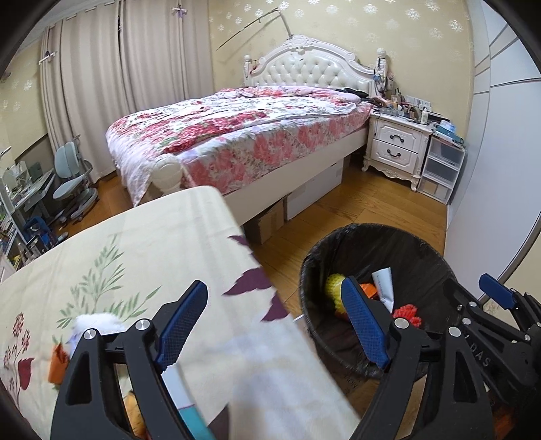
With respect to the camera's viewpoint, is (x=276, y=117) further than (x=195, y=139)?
Yes

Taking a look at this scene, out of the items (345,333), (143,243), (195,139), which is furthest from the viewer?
(195,139)

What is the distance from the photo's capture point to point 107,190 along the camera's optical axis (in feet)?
6.062

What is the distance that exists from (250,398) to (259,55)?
3118 mm

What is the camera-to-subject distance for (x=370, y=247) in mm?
355

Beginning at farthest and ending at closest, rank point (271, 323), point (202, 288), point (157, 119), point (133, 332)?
point (157, 119)
point (271, 323)
point (202, 288)
point (133, 332)

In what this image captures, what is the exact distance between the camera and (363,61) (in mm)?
1398

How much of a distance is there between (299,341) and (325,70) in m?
2.349

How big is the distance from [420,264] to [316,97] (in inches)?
59.72

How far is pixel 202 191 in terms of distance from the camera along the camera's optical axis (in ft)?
1.088

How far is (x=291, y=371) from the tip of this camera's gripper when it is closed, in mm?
78

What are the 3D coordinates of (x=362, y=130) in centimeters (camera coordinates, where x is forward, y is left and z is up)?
(142.2, -72.7, 77.6)

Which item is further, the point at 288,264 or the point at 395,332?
the point at 288,264

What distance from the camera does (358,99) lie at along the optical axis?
4.199 ft

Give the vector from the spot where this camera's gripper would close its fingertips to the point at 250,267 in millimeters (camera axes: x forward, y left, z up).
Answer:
(83, 22, -7)

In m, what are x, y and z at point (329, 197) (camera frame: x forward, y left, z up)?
(1.416, -0.408, 0.215)

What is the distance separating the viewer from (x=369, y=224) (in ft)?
1.126

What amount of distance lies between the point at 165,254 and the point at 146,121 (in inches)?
60.65

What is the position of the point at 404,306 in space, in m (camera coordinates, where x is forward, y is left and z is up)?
(0.271, -0.217, -0.129)

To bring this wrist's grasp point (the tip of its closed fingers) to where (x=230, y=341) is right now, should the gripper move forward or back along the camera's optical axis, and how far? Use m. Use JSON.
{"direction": "forward", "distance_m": 0.021}

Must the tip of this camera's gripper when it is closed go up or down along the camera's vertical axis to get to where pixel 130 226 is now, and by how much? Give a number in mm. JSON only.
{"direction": "up", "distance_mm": 37}

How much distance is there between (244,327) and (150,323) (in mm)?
109

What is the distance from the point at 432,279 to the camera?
0.275m

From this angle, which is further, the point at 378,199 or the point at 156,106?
the point at 156,106

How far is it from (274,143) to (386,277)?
25.74 inches

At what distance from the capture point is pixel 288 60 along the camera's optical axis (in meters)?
1.827

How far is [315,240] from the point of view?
43.80 inches
